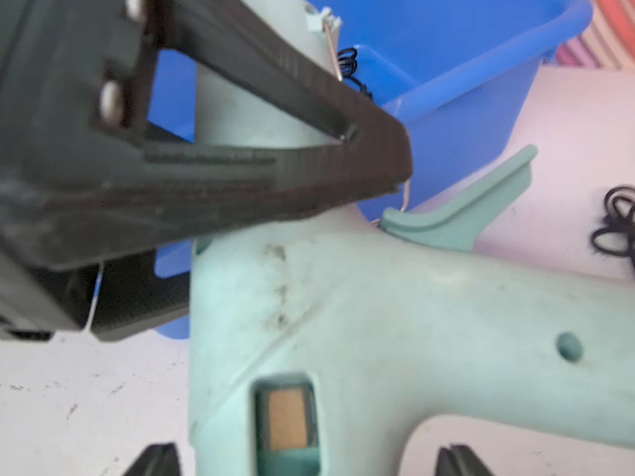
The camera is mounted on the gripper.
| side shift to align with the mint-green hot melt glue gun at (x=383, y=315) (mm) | right by 13 |
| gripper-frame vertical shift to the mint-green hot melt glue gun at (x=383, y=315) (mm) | up by 38 |
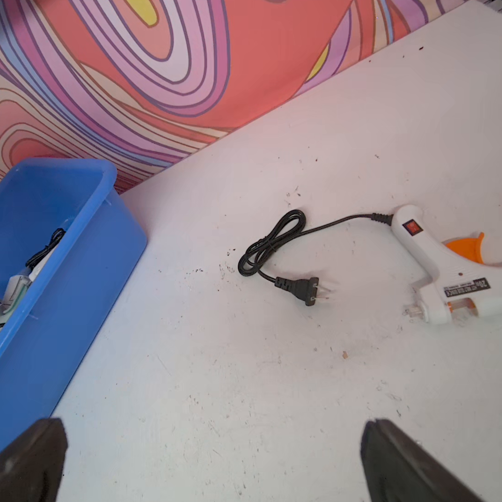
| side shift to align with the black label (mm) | right by 200 |
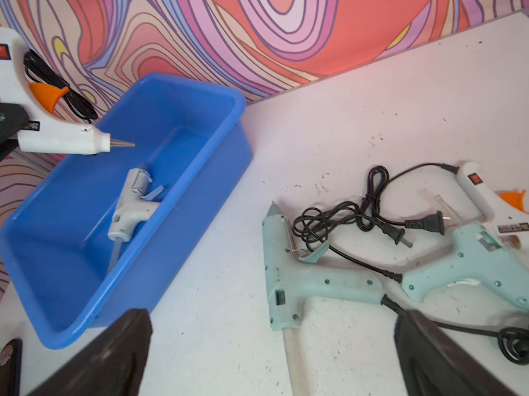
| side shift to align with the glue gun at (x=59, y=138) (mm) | left by 222 |
